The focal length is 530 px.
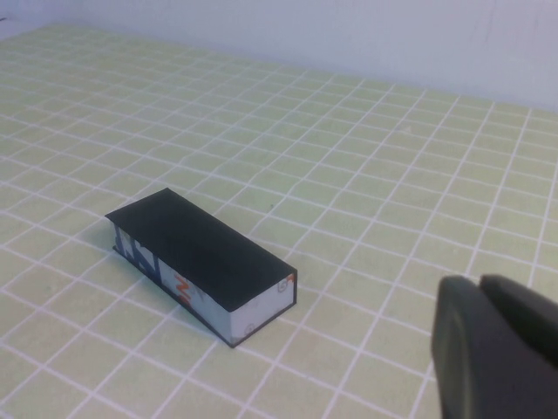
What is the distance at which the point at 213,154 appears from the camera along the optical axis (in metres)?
0.664

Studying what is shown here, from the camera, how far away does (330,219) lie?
1.794 ft

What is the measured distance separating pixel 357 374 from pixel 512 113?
1.668 ft

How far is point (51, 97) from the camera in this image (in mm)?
822

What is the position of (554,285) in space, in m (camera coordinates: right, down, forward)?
(0.239, 0.056, 0.461)

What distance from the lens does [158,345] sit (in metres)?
0.415

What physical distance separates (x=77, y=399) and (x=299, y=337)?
168 mm

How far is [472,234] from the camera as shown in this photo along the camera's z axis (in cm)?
52.1

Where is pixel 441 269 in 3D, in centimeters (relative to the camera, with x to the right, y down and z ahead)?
(14.9, 4.4, 48.1)

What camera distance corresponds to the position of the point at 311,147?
0.675 meters

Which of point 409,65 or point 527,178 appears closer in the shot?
point 527,178

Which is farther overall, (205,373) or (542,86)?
(542,86)

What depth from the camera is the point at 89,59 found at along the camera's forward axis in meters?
0.959

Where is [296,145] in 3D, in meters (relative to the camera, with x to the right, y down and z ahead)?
(0.025, -0.097, 0.680)

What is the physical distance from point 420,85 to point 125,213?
0.536 meters

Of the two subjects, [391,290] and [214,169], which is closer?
[391,290]

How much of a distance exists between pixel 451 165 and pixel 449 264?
0.185 m

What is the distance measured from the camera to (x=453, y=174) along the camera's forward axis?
613mm

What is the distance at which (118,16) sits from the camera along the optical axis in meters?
1.060

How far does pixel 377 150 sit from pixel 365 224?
15.8 centimetres

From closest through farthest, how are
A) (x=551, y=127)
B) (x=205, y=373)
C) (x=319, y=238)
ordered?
(x=205, y=373) < (x=319, y=238) < (x=551, y=127)

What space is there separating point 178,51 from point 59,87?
0.772 ft

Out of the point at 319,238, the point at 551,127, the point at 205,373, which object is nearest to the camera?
the point at 205,373
